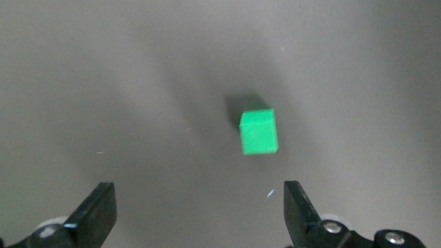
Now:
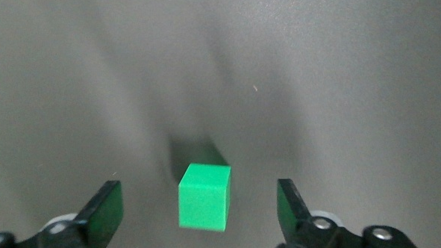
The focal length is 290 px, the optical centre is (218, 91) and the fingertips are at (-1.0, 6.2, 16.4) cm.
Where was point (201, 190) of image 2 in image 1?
[255, 126]
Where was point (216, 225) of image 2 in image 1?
[270, 148]
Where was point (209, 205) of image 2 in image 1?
[263, 135]
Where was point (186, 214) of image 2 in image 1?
[246, 145]
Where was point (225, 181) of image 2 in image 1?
[272, 118]
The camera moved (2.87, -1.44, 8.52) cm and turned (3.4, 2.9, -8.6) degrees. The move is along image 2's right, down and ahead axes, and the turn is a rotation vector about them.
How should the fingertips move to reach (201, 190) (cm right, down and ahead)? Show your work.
In image 1: (255, 126)
Lens distortion: small
Without the rotation = (255, 126) rotated by (-3.4, -2.9, 8.6) degrees = (234, 147)
Disparity in y = 147 − 190 = -43 px
Pixels from centre = 147 − 91 = 56 px
Depth = (focal length × move down − pixels from centre × move ahead) ÷ disparity = (290 × (-1.44) − 56 × 8.52) ÷ (-43) = (-417.6 − 477.12) ÷ (-43) = -894.72 ÷ (-43) = 20.8 cm
Right of the camera = (x − centre x) × depth ÷ focal length = (201 − 218) × 20.8 ÷ 290 = -1.2 cm
Down from the camera = (y − centre y) × depth ÷ focal length = (190 − 91) × 20.8 ÷ 290 = 7.1 cm
Offset = (right, down, depth) − fingertips = (-1.2, 7.1, 20.8) − (-1.0, 6.2, 16.4) = (-0.2, 0.9, 4.4) cm
Between the fingers? no
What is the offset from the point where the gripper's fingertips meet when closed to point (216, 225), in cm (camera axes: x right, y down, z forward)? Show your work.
In image 1: (270, 148)
Lens distortion: small
Without the rotation = (270, 148) rotated by (-3.4, -2.9, 8.6) degrees = (245, 172)
Disparity in y = 172 − 225 = -53 px
Pixels from centre = 172 − 91 = 81 px
Depth = (focal length × move down − pixels from centre × move ahead) ÷ disparity = (290 × (-1.44) − 81 × 8.52) ÷ (-53) = (-417.6 − 690.12) ÷ (-53) = -1107.72 ÷ (-53) = 20.9 cm
Right of the camera = (x − centre x) × depth ÷ focal length = (216 − 218) × 20.9 ÷ 290 = -0.1 cm
Down from the camera = (y − centre y) × depth ÷ focal length = (225 − 91) × 20.9 ÷ 290 = 9.7 cm
Offset = (right, down, depth) − fingertips = (-0.1, 9.7, 20.9) − (-1.0, 6.2, 16.4) = (0.9, 3.5, 4.5) cm
Between the fingers? no
